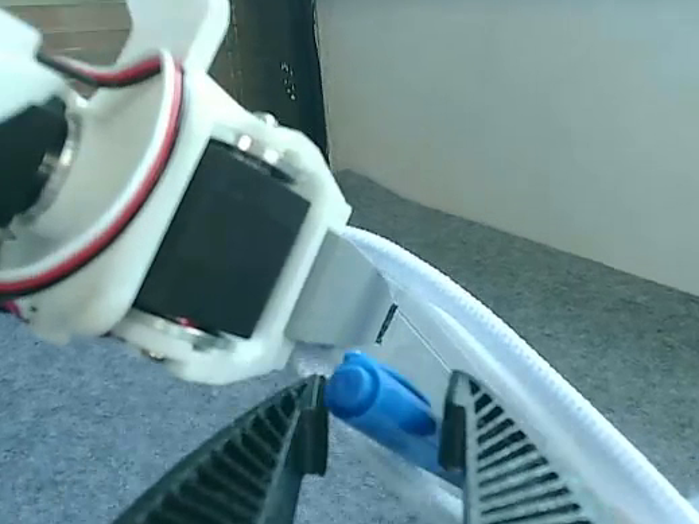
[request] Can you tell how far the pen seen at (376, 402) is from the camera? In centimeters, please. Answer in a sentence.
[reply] In this image, the depth of the pen seen at (376, 402) is roughly 11.6 centimeters.
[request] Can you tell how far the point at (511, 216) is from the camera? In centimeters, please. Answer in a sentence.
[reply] In this image, the depth of the point at (511, 216) is roughly 57.7 centimeters.
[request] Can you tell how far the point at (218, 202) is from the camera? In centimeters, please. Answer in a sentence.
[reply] In this image, the depth of the point at (218, 202) is roughly 10.4 centimeters.
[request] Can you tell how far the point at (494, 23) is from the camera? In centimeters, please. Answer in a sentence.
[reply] In this image, the depth of the point at (494, 23) is roughly 50.1 centimeters.
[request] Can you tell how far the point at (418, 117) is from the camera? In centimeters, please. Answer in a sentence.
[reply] In this image, the depth of the point at (418, 117) is roughly 61.5 centimeters.
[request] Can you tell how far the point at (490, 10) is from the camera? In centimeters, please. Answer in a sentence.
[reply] In this image, the depth of the point at (490, 10) is roughly 49.8 centimeters.
